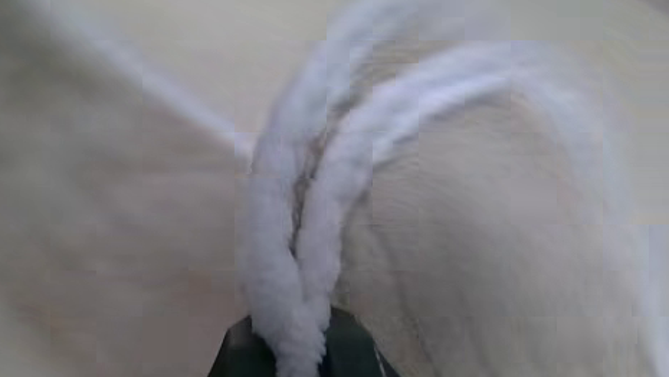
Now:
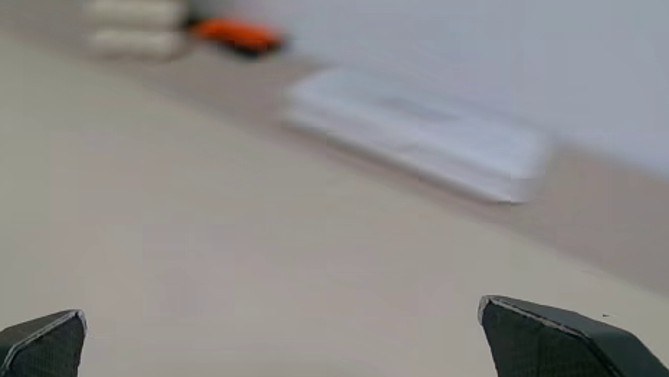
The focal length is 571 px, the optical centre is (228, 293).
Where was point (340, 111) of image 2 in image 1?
out of view
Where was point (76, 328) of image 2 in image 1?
on the gripper
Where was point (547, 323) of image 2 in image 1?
on the gripper
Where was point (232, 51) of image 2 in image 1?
out of view
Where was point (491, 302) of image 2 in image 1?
on the gripper
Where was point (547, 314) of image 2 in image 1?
on the gripper
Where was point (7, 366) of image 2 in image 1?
on the gripper
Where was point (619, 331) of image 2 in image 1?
on the gripper
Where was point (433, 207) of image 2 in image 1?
out of view
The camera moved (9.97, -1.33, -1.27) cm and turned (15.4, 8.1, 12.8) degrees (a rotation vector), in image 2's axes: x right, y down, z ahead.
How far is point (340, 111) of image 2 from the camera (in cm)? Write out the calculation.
In image 1: out of view, so can't triangulate
Depth ≈ 42.1 cm
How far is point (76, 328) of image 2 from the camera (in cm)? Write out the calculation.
In image 1: it moves with the camera, so can't triangulate
Depth ≈ 9.8 cm
